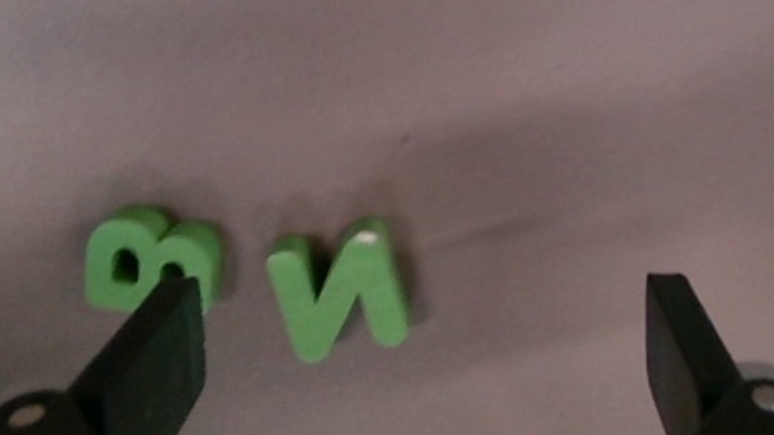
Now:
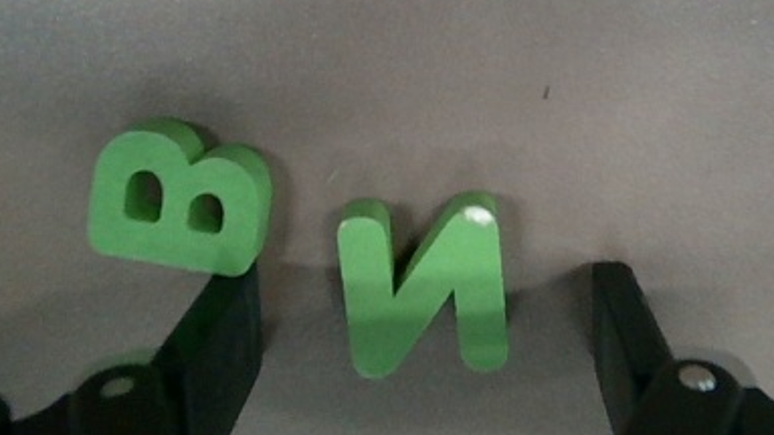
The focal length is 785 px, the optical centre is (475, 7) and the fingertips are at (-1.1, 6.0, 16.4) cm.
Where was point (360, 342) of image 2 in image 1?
[298, 339]
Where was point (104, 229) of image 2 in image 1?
[98, 291]
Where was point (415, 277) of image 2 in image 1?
[329, 287]
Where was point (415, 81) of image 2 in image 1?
[308, 146]
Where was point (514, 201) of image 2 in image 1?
[398, 218]
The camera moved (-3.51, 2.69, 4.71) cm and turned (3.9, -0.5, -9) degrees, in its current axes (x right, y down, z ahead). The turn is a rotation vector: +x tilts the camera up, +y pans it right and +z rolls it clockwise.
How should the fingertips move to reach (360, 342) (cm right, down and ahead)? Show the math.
In image 1: (298, 339)
Lens distortion: small
With the camera's turn undone = (298, 339) rotated by (-3.9, 0.5, 9) degrees = (244, 370)
Shift in x = 244 - 360 = -116 px
Pixels from centre = 244 - 475 = -231 px
Depth = (focal length * move right - pixels from centre * move ahead) / shift = (785 * (-3.51) - (-231) * 4.71) / (-116) = (-2755.35 - (-1088.01)) / (-116) = -1667.34 / (-116) = 14.4 cm
Right of the camera = (x - centre x) * depth / focal length = (360 - 475) * 14.4 / 785 = -2.1 cm
Down from the camera = (y - centre y) * depth / focal length = (342 - 7) * 14.4 / 785 = 6.1 cm
Offset = (right, down, depth) - fingertips = (-2.1, 6.1, 14.4) - (-1.1, 6.0, 16.4) = (-1.0, 0.1, -2.0) cm
Between the fingers? yes
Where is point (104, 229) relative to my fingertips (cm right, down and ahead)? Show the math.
In image 1: (98, 291)
Lens distortion: small
With the camera's turn undone = (98, 291) rotated by (-3.9, 0.5, 9) degrees = (52, 287)
Shift in y = 287 - 229 = 58 px
Pixels from centre = 287 - 7 = 280 px
Depth = (focal length * move down - pixels from centre * move ahead) / shift = (785 * 2.69 - 280 * 4.71) / 58 = (2111.65 - 1318.8) / 58 = 792.85 / 58 = 13.7 cm
Right of the camera = (x - centre x) * depth / focal length = (104 - 475) * 13.7 / 785 = -6.5 cm
Down from the camera = (y - centre y) * depth / focal length = (229 - 7) * 13.7 / 785 = 3.9 cm
Offset = (right, down, depth) - fingertips = (-6.5, 3.9, 13.7) - (-1.1, 6.0, 16.4) = (-5.4, -2.1, -2.7) cm
Between the fingers? no
